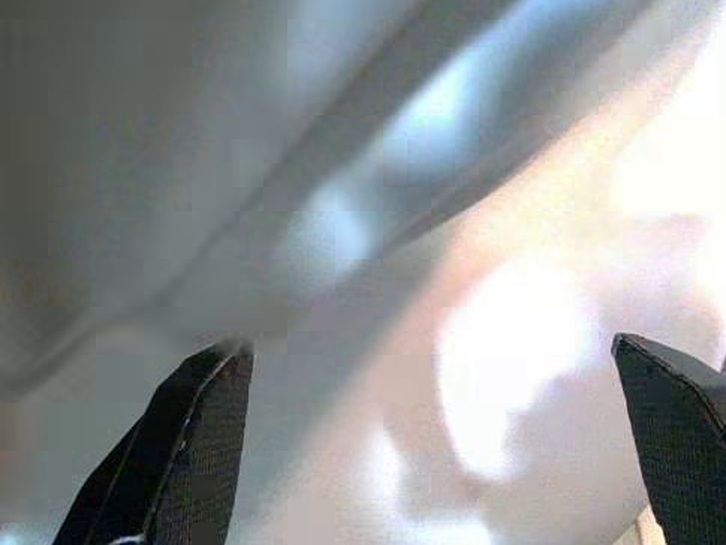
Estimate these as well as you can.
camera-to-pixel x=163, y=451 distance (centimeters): 7.6
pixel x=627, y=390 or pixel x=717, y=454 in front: pixel x=717, y=454
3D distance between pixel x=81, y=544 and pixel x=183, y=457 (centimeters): 1.5
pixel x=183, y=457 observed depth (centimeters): 7.7
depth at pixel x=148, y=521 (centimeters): 6.7
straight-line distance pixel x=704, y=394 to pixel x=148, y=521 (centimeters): 7.3
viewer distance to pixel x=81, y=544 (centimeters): 6.6
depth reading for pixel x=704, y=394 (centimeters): 8.3
